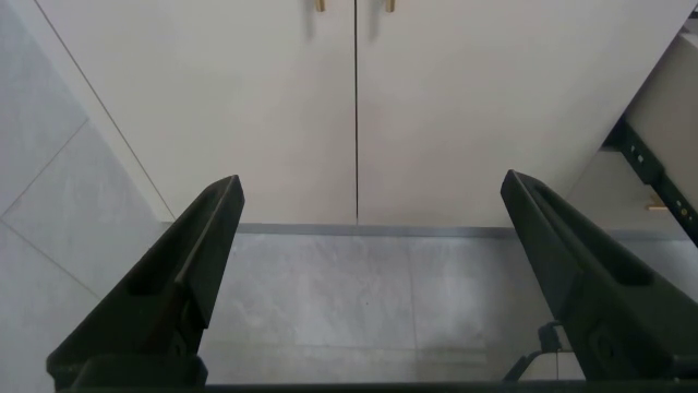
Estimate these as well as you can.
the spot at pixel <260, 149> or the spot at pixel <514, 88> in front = The spot at pixel <514, 88>.
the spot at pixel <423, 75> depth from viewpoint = 19 in.
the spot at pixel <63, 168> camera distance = 20 in.
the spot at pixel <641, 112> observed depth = 20 in.
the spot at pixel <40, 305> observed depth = 19 in.
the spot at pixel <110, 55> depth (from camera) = 19 in.
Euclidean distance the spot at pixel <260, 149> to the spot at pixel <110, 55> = 10 in.
